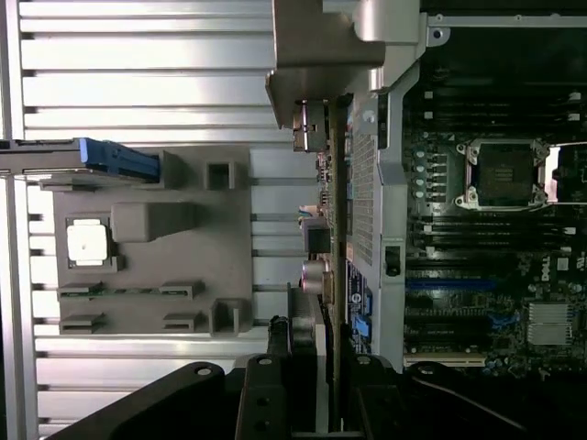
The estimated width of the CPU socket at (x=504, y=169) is 8.3 centimetres.
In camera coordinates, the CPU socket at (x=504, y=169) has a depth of 37.5 centimetres.
